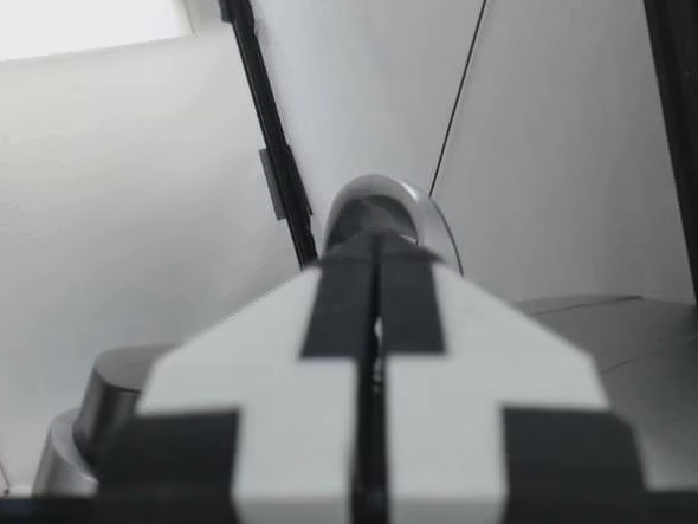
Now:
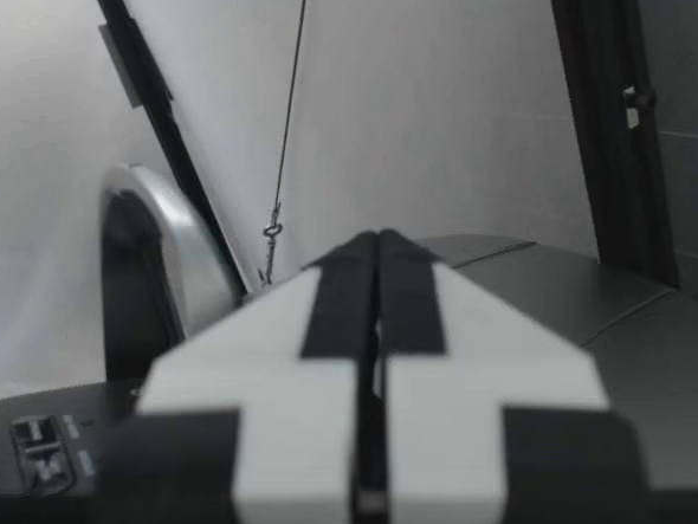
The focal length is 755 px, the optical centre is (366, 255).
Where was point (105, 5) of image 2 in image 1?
[267, 132]
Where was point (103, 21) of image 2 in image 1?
[263, 146]
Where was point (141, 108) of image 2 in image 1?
[284, 221]
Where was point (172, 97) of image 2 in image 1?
[312, 213]
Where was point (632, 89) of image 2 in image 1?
out of view
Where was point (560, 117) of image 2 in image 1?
[664, 201]
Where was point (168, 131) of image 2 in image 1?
[304, 242]
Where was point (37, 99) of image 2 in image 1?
[198, 208]
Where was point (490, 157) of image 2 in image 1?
[602, 241]
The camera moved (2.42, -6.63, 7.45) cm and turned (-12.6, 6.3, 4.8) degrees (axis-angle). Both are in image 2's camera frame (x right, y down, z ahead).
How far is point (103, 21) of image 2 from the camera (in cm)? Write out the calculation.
Same point in image 1: (263, 146)
Lens distortion: small
Corrected for the turn = (263, 146) rotated by (12.6, -6.3, -4.8) degrees = (151, -23)
Parallax in x = 151 - 103 = 48 px
Pixels from centre = 151 - 366 = -215 px
Depth = (focal length * move right - pixels from centre * move ahead) / parallax = (755 * 2.42 - (-215) * 7.45) / 48 = (1827.1 - (-1601.75)) / 48 = 3428.85 / 48 = 71.4 cm
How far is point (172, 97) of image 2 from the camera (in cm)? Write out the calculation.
Same point in image 1: (312, 213)
Lens distortion: small
Corrected for the turn = (312, 213) rotated by (12.6, -6.3, -4.8) degrees = (213, 48)
Parallax in y = 48 - 97 = -49 px
Pixels from centre = 48 - 255 = -207 px
Depth = (focal length * move down - pixels from centre * move ahead) / parallax = (755 * (-6.63) - (-207) * 7.45) / (-49) = (-5005.65 - (-1542.15)) / (-49) = -3463.5 / (-49) = 70.7 cm
